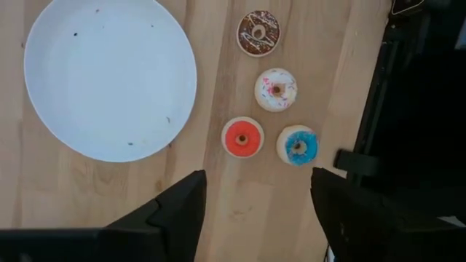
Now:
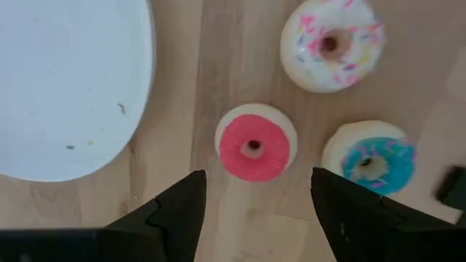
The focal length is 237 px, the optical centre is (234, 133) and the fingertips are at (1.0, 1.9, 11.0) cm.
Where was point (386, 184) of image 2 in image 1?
[307, 155]
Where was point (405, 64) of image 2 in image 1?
[309, 99]
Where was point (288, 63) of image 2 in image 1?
[258, 97]
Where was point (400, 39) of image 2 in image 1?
[306, 88]
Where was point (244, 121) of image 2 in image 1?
[238, 124]
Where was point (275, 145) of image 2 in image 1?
[253, 137]
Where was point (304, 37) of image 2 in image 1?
[265, 86]
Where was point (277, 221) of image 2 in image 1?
[254, 187]
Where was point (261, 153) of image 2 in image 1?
[246, 142]
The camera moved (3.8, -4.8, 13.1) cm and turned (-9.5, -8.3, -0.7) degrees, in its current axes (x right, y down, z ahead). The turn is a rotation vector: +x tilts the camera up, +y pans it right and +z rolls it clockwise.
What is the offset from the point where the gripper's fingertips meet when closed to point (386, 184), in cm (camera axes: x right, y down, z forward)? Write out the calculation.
Same point in image 1: (307, 155)
Lens distortion: small
Corrected for the turn = (307, 155) rotated by (9.5, 8.3, 0.7) degrees = (346, 117)
Disparity in y = 117 - 184 = -67 px
Pixels from centre = 117 - 133 = -16 px
Depth = (focal length * move down - pixels from centre * move ahead) / disparity = (237 * (-4.8) - (-16) * 13.1) / (-67) = (-1137.6 - (-209.6)) / (-67) = -928 / (-67) = 13.9 cm
Right of the camera ~ 9.1 cm
Down from the camera ~ 3.0 cm
From the fingertips = (right, down, depth) - fingertips = (9.1, 3.0, 13.9) - (1.0, 1.9, 11.0) = (8.1, 1.1, 2.9) cm
Is that point where the fingertips would close? no
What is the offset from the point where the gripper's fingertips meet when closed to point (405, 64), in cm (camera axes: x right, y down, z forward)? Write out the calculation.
Same point in image 1: (309, 99)
Lens distortion: small
Corrected for the turn = (309, 99) rotated by (9.5, 8.3, 0.7) degrees = (354, 55)
Disparity in x = 354 - 405 = -51 px
Pixels from centre = 354 - 234 = 120 px
Depth = (focal length * move right - pixels from centre * move ahead) / disparity = (237 * 3.8 - 120 * 13.1) / (-51) = (900.6 - 1572) / (-51) = -671.4 / (-51) = 13.2 cm
Right of the camera ~ 9.7 cm
Down from the camera ~ -3.9 cm
From the fingertips = (right, down, depth) - fingertips = (9.7, -3.9, 13.2) - (1.0, 1.9, 11.0) = (8.7, -5.8, 2.2) cm
Is that point where the fingertips would close? no
